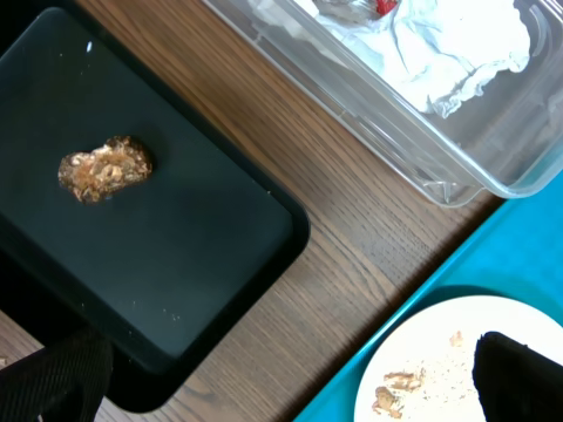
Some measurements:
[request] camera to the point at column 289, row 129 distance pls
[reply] 29.8 centimeters.
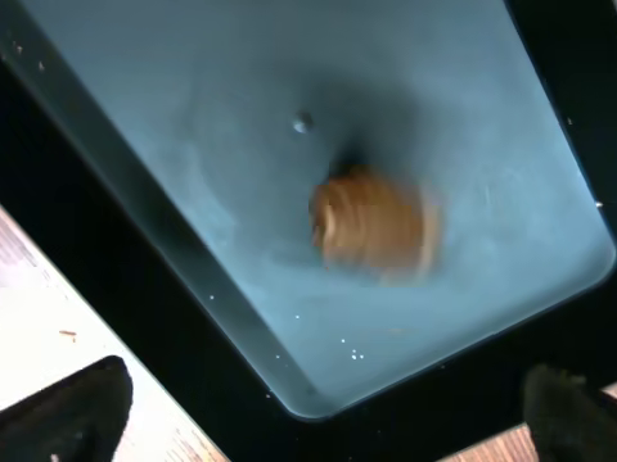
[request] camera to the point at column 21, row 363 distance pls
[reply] 21.4 centimeters.
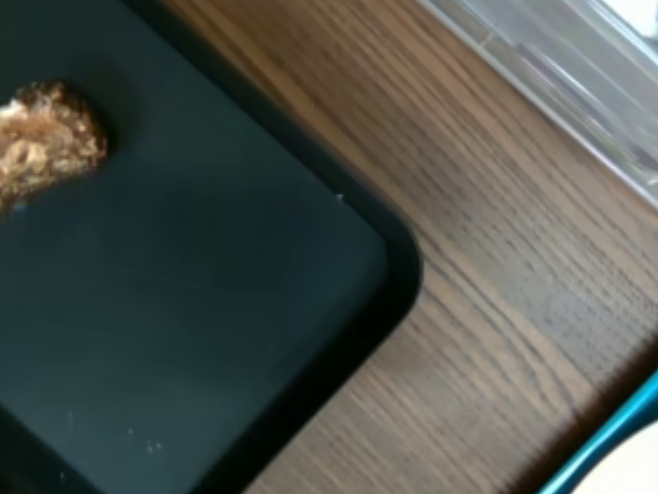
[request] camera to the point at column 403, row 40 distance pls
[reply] 29.5 centimeters.
